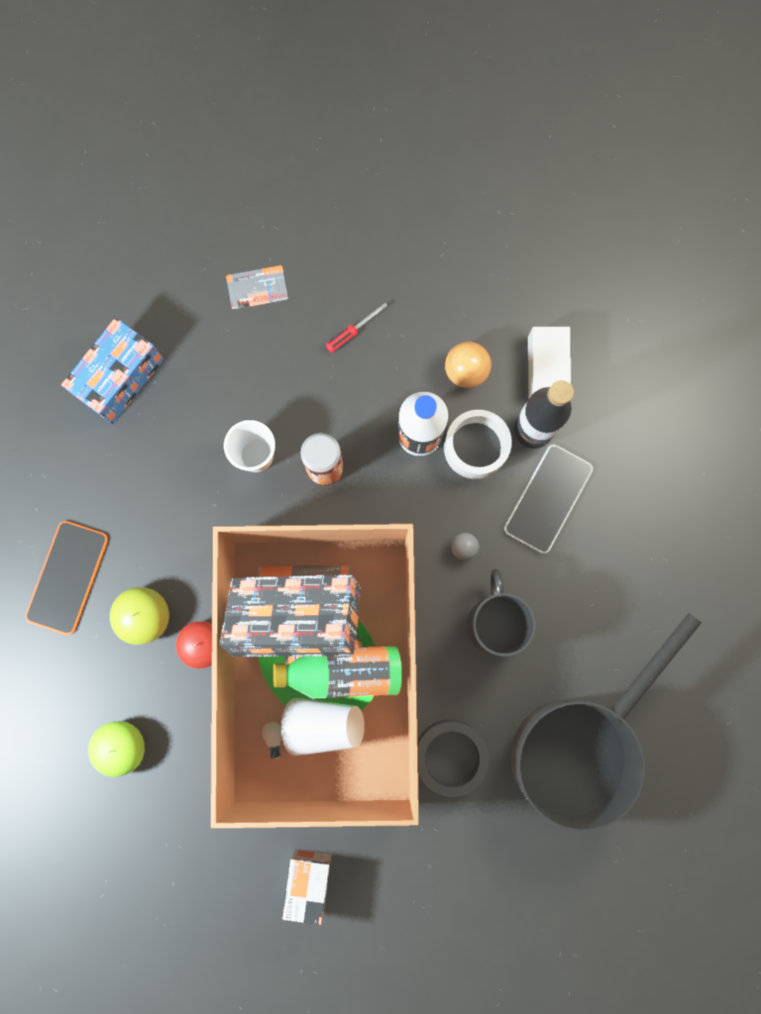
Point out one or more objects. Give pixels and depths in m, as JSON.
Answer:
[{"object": "bottle", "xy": [344, 673], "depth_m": 1.296}, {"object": "ball", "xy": [468, 364], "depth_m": 1.467}]

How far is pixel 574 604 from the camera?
4.884ft

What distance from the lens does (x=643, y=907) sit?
1434 millimetres

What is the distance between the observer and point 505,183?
157.1 cm

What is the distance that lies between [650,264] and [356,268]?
448mm

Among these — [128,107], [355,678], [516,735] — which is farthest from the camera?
[128,107]

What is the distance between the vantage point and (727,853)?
1.44 m

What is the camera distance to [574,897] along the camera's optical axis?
1.44 meters

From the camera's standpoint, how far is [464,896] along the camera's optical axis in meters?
1.44

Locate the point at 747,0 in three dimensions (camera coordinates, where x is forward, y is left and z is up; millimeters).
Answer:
(1611, -578, 799)

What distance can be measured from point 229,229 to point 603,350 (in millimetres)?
598

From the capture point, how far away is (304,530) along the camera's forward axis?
4.378 ft

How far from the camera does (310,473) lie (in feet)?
4.71

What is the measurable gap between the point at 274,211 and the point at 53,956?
112.7cm

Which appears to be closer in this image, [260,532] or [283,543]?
[260,532]

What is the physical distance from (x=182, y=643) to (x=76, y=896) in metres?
0.39

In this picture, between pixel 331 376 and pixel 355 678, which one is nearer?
pixel 355 678

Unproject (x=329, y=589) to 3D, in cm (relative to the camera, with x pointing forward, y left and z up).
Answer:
(129.4, 6.5, -10.5)
